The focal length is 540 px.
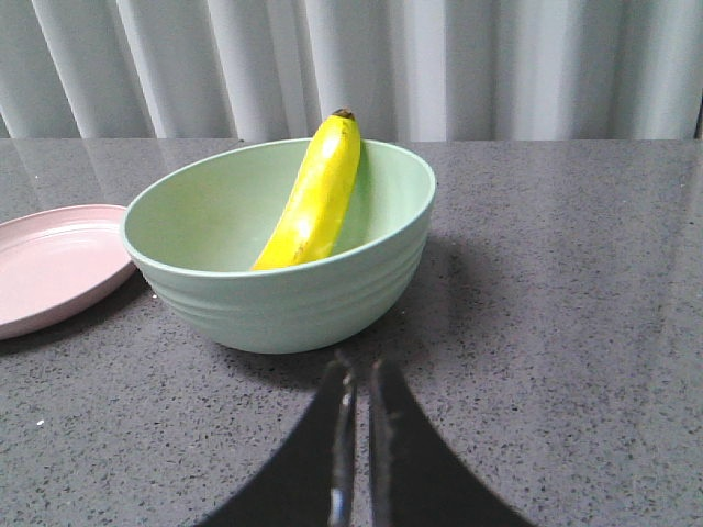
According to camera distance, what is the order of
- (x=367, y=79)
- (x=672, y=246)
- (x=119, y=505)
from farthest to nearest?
(x=367, y=79) → (x=672, y=246) → (x=119, y=505)

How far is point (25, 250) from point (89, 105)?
402 millimetres

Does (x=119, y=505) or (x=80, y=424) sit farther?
(x=80, y=424)

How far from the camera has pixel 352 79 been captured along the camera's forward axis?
2.252 feet

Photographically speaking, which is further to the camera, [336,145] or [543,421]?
[336,145]

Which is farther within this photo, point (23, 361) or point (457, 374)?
point (23, 361)

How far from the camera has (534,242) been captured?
0.44m

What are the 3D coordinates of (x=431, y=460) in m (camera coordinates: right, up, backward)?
(0.011, -0.029, -0.076)

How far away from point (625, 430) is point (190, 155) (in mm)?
619

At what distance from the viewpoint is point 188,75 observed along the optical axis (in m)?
0.77

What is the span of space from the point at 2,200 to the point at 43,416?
0.44 m

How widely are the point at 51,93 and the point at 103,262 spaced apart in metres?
0.54

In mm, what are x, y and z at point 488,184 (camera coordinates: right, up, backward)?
(134, 68, -545)

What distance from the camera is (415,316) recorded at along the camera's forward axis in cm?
37.2

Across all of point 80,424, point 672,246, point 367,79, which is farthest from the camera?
point 367,79

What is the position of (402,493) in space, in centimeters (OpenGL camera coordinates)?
(0.6, -3.0, -6.8)

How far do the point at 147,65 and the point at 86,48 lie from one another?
117 mm

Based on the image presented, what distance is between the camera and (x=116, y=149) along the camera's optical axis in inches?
30.79

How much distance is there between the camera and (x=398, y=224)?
1.302 ft

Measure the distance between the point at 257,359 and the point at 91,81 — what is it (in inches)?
25.94

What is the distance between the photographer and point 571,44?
586 millimetres

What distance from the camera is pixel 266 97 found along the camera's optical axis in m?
0.74

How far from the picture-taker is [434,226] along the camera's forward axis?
0.48 meters
